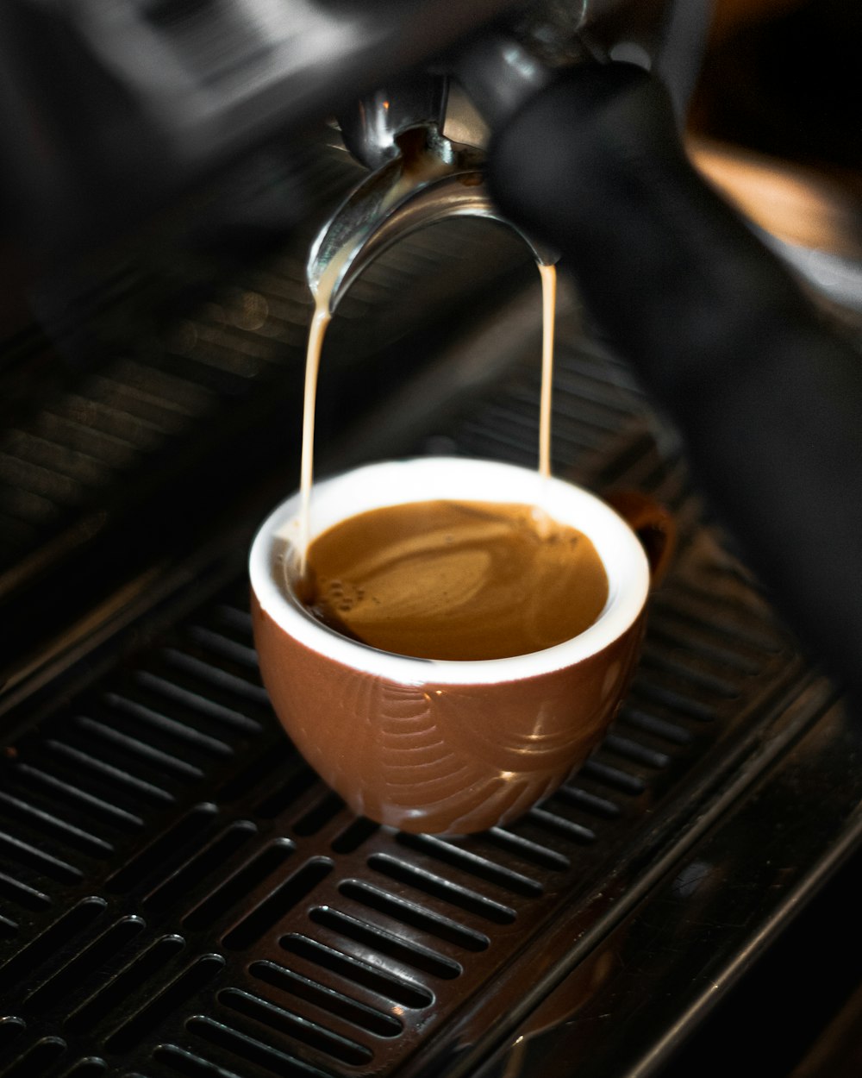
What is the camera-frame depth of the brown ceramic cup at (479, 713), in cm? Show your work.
Edges: (252, 626), (644, 626)
Real span across the view ≈ 7.4 cm
Span in the image = 644 − 252 = 392 px
Focal length ≈ 3290 px
Distance = focal length × real span ÷ span in the image = 3290 × 7.4 ÷ 392 = 62.1 cm
